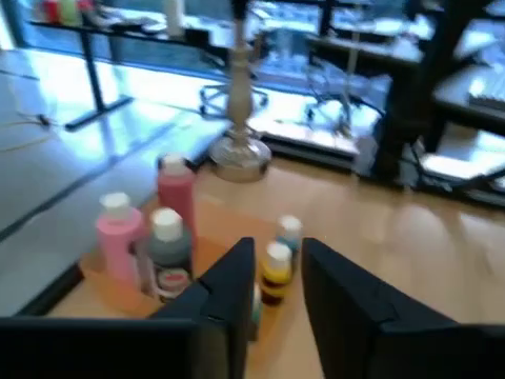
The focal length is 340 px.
Which side of the white cap located at [165, 219] needs a block so the yellow bottle located at [276, 263] can't slide sideways into it, right or left, from the camera's view?

right

To protect a centred gripper from the white cap located at [165, 219], on which side should a bumper pad go, left or right?

left

